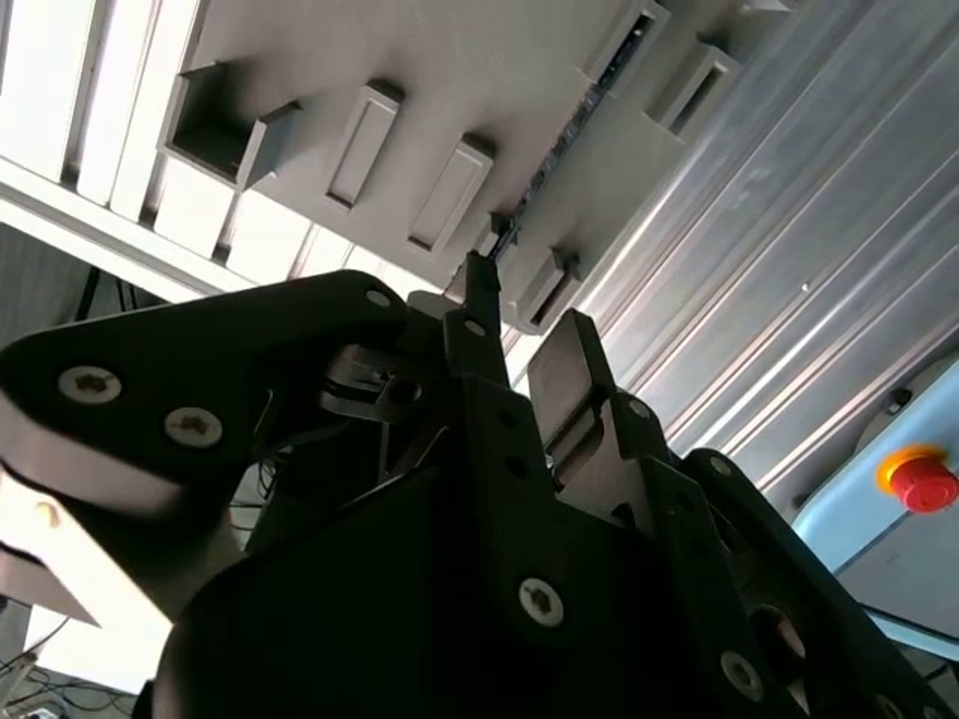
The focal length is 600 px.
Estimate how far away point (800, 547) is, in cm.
10.8
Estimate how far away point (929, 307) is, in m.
0.314
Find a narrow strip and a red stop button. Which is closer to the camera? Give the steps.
Narrow strip: pixel (592, 98), depth ≈ 24.6 cm
Red stop button: pixel (917, 480), depth ≈ 30.6 cm
Comparison: 24.6 < 30.6
Closer: narrow strip
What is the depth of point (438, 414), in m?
0.104
